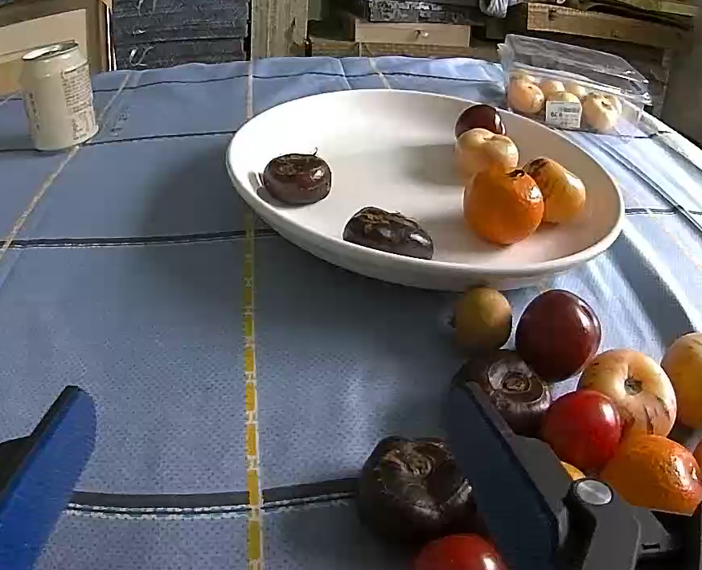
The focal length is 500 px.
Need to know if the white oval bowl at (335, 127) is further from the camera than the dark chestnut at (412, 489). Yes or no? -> yes
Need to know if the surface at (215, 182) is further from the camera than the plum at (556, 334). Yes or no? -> yes
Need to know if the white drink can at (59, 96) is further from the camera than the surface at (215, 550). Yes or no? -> yes
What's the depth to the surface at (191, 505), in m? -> Somewhere near 0.15 m.
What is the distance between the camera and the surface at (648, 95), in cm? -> It's about 43 cm away.
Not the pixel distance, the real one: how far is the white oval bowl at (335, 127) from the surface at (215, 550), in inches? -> That's roughly 12 in.
